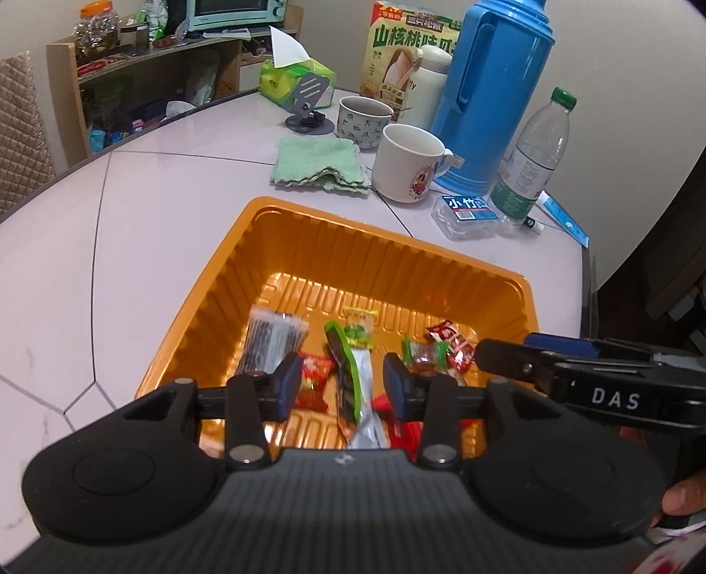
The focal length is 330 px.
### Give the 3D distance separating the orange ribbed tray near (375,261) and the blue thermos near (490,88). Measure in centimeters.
roughly 30.1 cm

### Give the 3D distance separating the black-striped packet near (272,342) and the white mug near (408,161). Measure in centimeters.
roughly 26.3 cm

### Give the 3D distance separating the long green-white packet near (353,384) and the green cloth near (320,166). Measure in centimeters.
roughly 28.6 cm

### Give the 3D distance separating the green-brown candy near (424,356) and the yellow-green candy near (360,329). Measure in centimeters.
roughly 6.0 cm

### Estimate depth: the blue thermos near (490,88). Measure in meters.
roughly 0.359 m

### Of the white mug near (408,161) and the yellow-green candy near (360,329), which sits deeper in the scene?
the white mug

